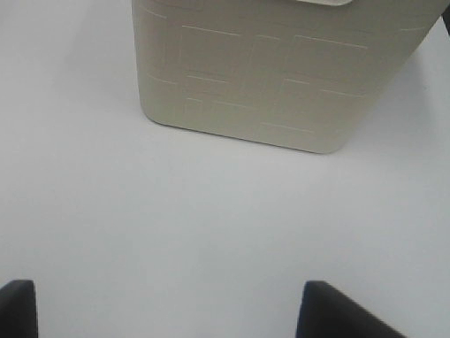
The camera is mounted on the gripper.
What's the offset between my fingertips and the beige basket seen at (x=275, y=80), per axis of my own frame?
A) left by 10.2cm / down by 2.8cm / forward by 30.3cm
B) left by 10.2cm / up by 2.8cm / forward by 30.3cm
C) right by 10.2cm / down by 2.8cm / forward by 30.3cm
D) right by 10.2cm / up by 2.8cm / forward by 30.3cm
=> D
